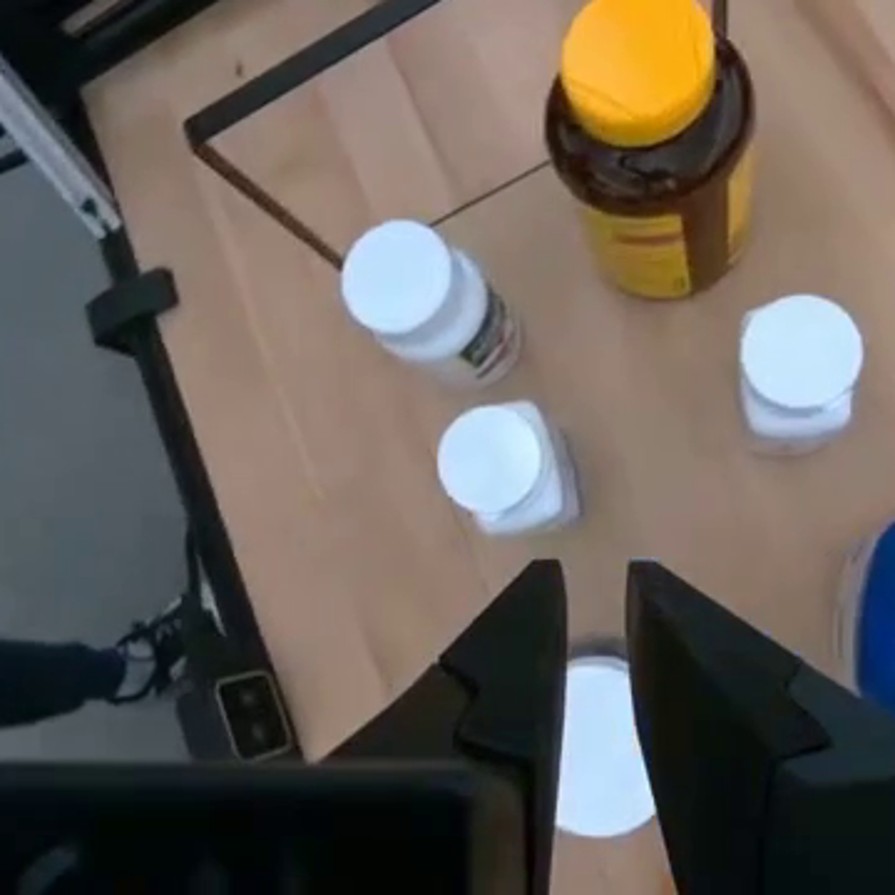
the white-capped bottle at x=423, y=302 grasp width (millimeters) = 48
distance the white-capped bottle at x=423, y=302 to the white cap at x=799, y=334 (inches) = 5.3
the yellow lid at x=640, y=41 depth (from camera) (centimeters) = 24.5
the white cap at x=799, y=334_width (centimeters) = 3.9
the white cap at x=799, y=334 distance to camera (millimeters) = 274
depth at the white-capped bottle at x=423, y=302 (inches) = 11.8
